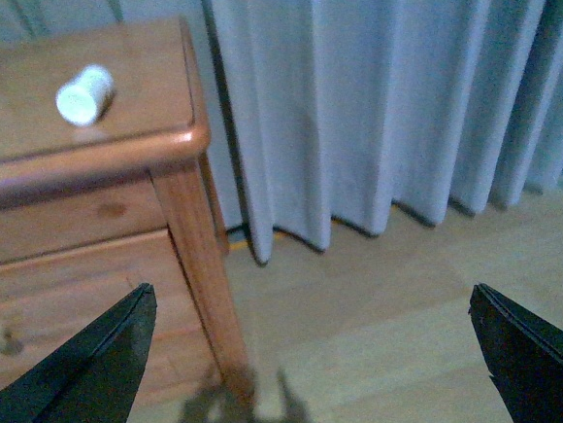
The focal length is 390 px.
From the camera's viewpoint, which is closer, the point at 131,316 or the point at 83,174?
the point at 131,316

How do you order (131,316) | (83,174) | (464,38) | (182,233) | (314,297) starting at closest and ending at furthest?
1. (131,316)
2. (83,174)
3. (182,233)
4. (464,38)
5. (314,297)

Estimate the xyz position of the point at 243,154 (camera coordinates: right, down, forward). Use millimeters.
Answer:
(-67, -100, 679)

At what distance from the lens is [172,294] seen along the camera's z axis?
401 mm

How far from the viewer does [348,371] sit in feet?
2.178

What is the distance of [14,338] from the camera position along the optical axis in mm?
386

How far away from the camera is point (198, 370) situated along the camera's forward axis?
50.6 cm

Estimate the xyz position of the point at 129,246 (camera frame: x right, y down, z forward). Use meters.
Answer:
(-0.138, 0.032, 0.349)

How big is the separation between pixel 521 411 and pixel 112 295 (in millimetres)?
373

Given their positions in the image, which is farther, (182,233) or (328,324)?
(328,324)

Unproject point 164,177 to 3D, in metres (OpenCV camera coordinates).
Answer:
(-0.094, -0.027, 0.309)

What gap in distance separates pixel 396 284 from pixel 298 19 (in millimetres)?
533

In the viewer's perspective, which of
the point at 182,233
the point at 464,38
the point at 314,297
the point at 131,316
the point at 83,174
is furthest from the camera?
the point at 314,297

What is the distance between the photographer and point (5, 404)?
61mm

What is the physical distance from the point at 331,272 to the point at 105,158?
0.629 m

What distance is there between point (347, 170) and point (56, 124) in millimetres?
603

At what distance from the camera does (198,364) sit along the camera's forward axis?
0.498 meters

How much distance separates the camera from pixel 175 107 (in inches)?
12.43

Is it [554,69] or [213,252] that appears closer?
[213,252]

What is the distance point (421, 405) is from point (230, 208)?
1.708 ft

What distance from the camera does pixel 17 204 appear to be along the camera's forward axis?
0.295 m

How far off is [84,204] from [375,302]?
60.3cm

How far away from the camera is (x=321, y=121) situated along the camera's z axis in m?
0.662
